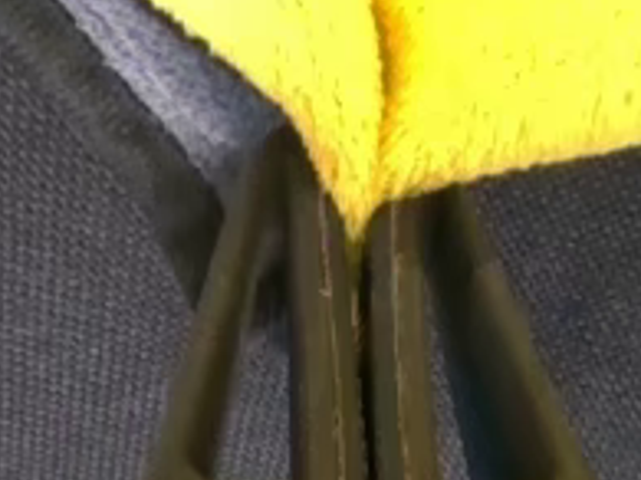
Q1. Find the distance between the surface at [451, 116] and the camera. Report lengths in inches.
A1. 5

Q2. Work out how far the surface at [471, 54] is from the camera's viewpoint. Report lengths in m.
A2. 0.13

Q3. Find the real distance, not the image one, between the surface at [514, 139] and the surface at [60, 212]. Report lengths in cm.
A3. 6

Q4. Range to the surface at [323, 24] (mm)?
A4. 120

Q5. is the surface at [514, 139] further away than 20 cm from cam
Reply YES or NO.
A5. NO

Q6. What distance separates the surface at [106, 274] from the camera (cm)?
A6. 15

